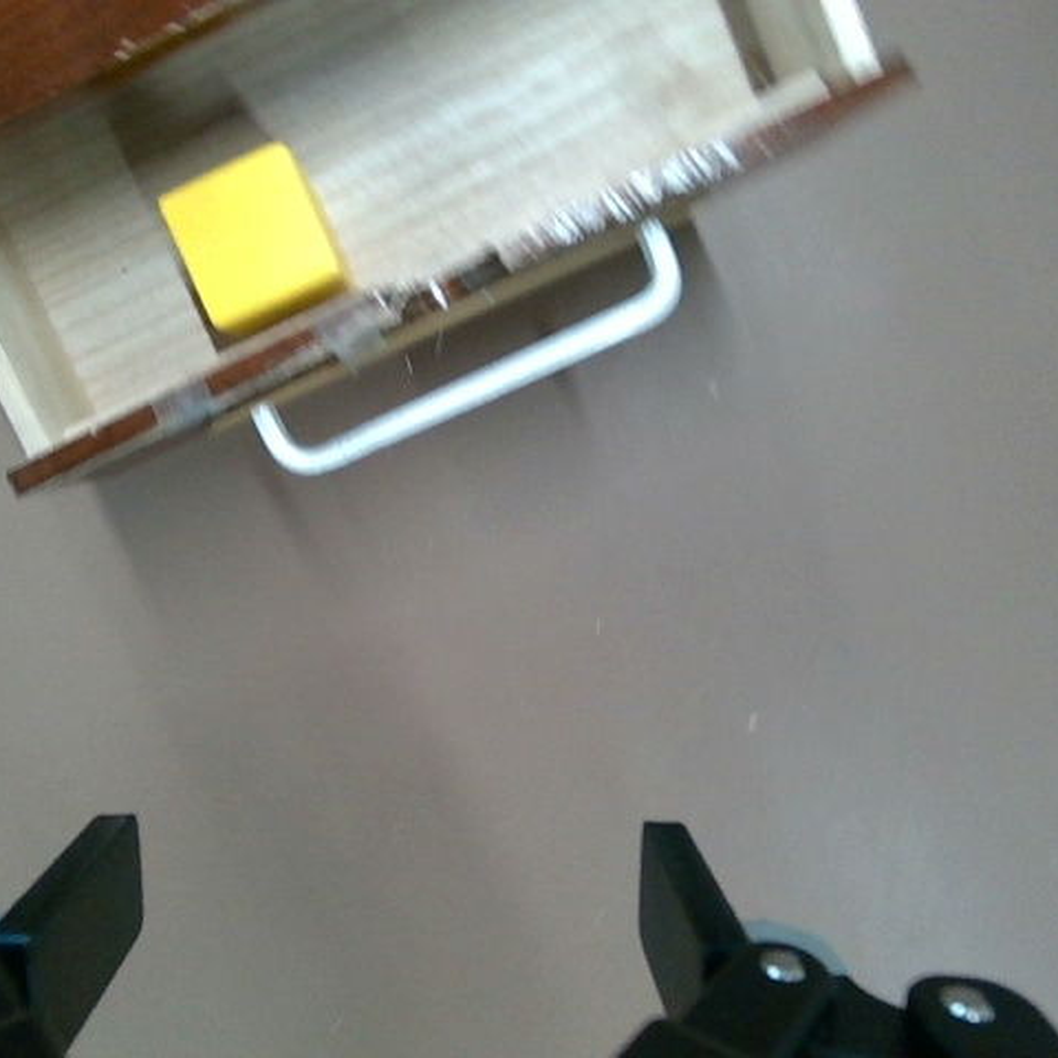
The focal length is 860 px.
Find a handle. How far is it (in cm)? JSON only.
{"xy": [642, 309], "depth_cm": 31.2}
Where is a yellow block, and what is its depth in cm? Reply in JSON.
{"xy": [252, 230], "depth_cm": 29.6}
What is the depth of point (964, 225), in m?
0.450
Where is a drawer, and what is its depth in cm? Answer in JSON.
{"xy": [486, 144], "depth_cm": 33.6}
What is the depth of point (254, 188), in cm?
29.5
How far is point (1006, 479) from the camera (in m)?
0.464
